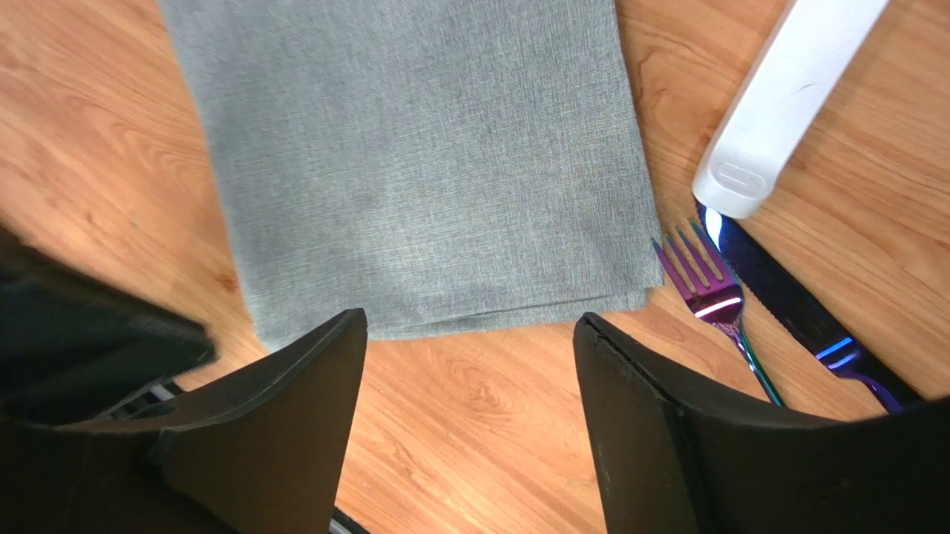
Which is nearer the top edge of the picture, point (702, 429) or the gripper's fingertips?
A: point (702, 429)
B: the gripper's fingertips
B
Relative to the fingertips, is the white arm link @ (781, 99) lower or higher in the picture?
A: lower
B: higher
B
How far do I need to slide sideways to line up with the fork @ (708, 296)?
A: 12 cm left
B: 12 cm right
B
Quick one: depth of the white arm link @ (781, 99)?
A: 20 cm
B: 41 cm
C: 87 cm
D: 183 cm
A
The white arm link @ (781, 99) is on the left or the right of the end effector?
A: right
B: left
A
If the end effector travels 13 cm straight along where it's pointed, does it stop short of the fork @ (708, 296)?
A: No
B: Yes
A
